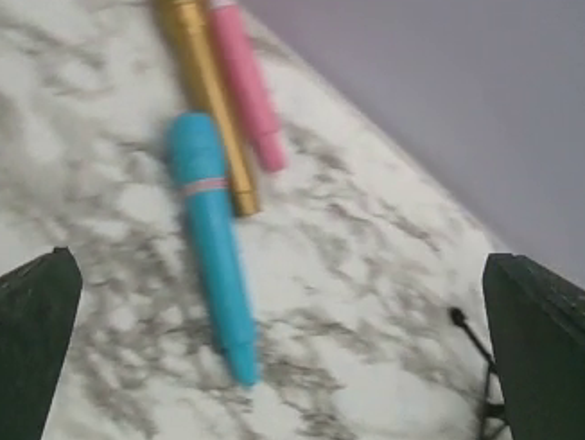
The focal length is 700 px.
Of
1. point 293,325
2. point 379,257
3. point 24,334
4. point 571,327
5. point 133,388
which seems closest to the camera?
point 571,327

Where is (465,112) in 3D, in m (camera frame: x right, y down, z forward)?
(0.189, -0.117, 0.754)

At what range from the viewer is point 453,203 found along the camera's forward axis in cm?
84.1

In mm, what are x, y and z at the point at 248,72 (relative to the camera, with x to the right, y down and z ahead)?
(-41, -140, 665)

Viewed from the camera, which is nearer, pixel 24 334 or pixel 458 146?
pixel 24 334

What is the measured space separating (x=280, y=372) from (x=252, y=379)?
47 mm

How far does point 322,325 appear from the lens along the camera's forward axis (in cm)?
67.1

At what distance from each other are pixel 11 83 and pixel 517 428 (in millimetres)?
524

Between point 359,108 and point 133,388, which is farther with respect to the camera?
point 359,108

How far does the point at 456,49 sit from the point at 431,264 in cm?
24.0

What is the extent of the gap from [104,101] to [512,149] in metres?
0.442

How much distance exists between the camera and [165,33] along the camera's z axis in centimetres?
66.0

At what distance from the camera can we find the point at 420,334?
745mm

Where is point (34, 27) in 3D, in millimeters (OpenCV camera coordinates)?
(-214, -160, 582)

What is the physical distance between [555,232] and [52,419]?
62.0 centimetres

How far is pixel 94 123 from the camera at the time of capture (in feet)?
1.937

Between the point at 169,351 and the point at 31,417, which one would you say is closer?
the point at 31,417

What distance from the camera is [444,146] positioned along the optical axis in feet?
2.643

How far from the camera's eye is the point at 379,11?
68.6 cm

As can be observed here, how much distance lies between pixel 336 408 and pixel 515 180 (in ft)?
1.137

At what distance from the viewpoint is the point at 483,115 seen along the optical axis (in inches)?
29.43

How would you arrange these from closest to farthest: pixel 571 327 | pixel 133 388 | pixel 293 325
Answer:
pixel 571 327 → pixel 133 388 → pixel 293 325

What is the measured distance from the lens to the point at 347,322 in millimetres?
691
